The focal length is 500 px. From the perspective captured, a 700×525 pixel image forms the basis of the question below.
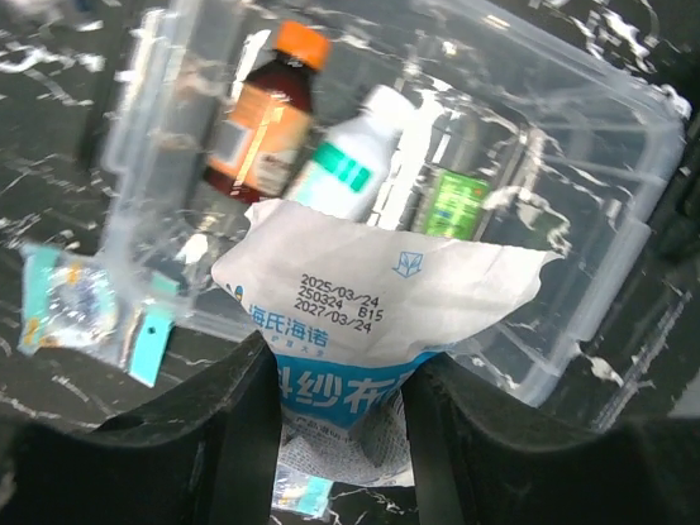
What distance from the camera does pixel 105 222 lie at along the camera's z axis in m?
0.309

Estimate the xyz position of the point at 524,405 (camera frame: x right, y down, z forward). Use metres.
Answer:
(0.029, 0.024, 0.083)

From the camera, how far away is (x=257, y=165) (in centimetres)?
26.8

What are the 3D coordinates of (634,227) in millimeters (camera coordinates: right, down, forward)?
(131, -16, 228)

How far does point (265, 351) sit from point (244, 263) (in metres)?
0.020

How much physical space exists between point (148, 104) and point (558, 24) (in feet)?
0.862

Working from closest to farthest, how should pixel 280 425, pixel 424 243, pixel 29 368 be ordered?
pixel 424 243 < pixel 280 425 < pixel 29 368

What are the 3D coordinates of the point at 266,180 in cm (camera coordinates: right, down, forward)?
(-4.6, -4.5, 27.4)

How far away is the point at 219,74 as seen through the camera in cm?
29.5

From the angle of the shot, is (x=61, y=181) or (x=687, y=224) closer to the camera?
(x=61, y=181)

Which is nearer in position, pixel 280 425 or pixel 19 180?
pixel 280 425

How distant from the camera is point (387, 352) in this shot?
110 mm

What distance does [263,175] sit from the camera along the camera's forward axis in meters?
0.272

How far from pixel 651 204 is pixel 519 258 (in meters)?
0.156

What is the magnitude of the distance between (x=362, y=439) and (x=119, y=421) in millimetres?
72

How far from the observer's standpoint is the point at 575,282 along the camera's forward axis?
246 millimetres

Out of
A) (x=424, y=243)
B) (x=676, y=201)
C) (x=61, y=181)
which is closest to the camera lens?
(x=424, y=243)

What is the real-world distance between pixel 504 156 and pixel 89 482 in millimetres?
330

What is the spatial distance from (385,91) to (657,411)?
1.160 ft

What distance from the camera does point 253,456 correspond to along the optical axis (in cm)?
9.7

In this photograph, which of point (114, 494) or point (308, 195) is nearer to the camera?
point (114, 494)

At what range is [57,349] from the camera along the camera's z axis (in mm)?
327

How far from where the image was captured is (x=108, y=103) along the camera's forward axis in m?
0.291
